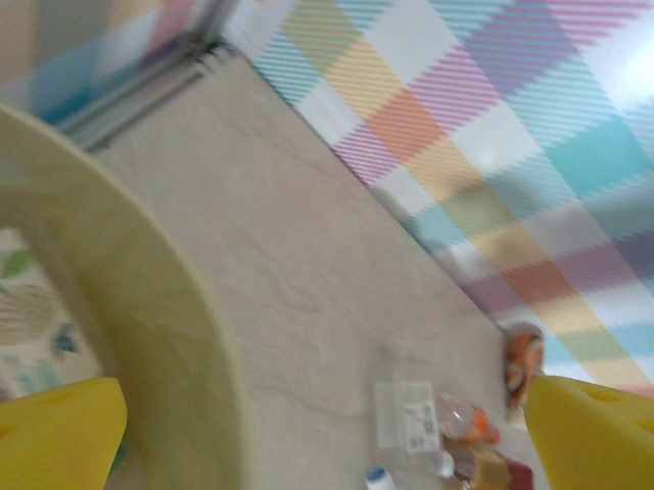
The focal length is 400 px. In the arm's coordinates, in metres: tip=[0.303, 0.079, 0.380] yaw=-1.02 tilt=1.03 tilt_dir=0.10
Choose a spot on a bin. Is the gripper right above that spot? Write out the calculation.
Bin: pixel (179, 306)
Going straight down, the gripper lands at: (181, 410)
Gap right in the image: about -0.012 m
Gap up in the image: about 0.039 m
Image right, in the arm's axes = (cos(yaw), sin(yaw)) = (cos(-1.02), sin(-1.02)) = (0.523, -0.852)
Image up, in the arm's axes = (-sin(yaw), cos(yaw)) = (0.852, 0.523)
Move = gap right * image right + gap up * image up = -0.012 * (0.523, -0.852) + 0.039 * (0.852, 0.523) = (0.027, 0.031) m
New position = tip + move = (0.303, 0.079) + (0.027, 0.031) = (0.330, 0.110) m
Length of the move = sqrt(0.027^2 + 0.031^2) = 0.041 m
Lined up (within 0.02 m)? 0.041 >= 0.02, so no
